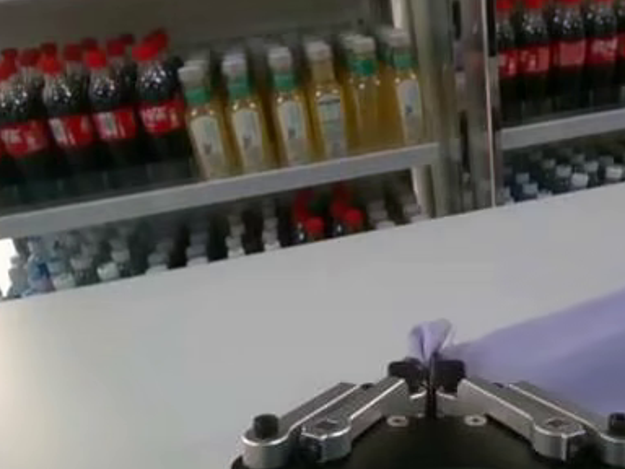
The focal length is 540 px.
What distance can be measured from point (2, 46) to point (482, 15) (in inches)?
38.24

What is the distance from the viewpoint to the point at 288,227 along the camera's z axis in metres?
1.111

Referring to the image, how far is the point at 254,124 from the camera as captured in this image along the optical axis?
37.11 inches

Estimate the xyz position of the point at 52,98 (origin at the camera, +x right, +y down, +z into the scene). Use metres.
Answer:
(-0.401, -0.213, 0.907)

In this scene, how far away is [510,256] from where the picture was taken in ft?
1.254

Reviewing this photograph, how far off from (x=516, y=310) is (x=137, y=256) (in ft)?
2.956

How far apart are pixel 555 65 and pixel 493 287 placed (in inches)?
30.99

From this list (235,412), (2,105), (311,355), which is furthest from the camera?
(2,105)

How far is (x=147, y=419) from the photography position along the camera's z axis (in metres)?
0.296

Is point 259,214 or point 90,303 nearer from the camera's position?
point 90,303

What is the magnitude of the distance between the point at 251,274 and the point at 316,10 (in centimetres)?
93.6

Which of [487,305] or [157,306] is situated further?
[157,306]

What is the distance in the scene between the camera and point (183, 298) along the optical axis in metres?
0.411

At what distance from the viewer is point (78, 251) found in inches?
45.07

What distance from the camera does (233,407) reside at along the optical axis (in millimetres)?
291

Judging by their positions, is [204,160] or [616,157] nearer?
[204,160]

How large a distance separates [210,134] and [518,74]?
565 millimetres

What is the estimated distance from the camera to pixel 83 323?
0.405 metres

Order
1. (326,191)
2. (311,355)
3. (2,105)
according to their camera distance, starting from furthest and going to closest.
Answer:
(326,191)
(2,105)
(311,355)

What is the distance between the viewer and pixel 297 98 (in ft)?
3.070

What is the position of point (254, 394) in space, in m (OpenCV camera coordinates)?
(-0.030, 0.087, 0.297)

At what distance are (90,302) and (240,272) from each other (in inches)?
4.42

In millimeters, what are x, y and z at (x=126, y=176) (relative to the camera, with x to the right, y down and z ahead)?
(-310, -98, 964)
